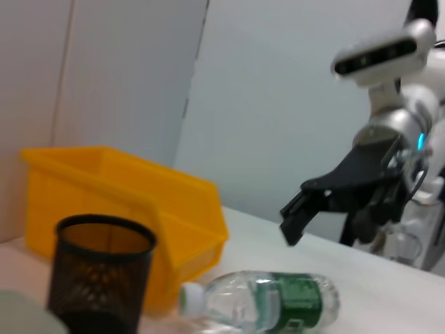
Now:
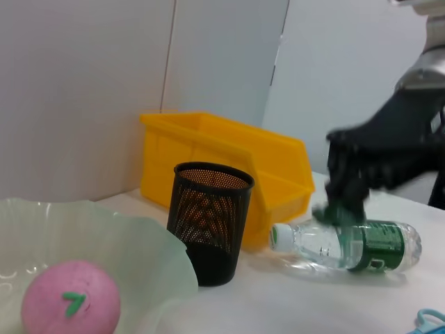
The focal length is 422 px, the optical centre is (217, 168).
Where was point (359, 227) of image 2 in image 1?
[275, 285]
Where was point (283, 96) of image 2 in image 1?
[196, 129]
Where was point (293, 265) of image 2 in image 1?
[204, 330]
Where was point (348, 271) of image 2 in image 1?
[266, 331]
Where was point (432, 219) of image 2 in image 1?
[344, 260]
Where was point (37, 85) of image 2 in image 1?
out of view
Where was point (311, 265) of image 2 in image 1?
[225, 329]
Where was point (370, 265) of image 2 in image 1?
[288, 325]
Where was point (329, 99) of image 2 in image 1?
[243, 134]
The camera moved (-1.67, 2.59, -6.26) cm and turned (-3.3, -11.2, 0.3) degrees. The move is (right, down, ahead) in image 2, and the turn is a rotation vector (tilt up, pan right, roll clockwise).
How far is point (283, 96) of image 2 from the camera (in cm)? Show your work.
Same point in image 1: (196, 129)
Lens distortion: small
Corrected for the turn = (196, 129) rotated by (3.3, 11.2, -0.3) degrees = (279, 104)
Parallax in y = 104 - 96 = 8 px, too small to triangulate
Depth by eye ~ 96.3 cm
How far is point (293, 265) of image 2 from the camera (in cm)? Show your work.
Same point in image 1: (204, 330)
Lens distortion: small
Corrected for the turn = (204, 330) rotated by (3.3, 11.2, -0.3) degrees = (287, 304)
Parallax in y = 304 - 265 = 39 px
Pixels from centre = 304 - 168 = 136 px
Depth = (focal length * move down - pixels from centre * move ahead) / parallax = (422 * 2.59 - 136 * (-6.26)) / 39 = (1092.98 - (-851.36)) / 39 = 1944.34 / 39 = 49.9 cm
